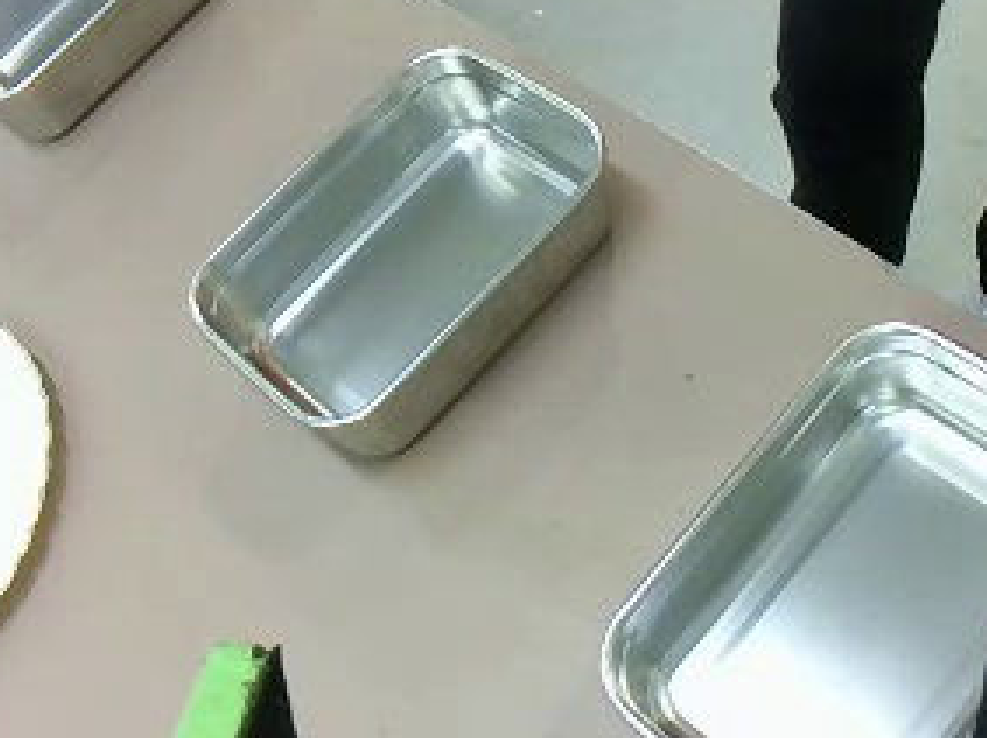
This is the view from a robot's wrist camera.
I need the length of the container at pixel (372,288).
It comes to about 19.3 centimetres.
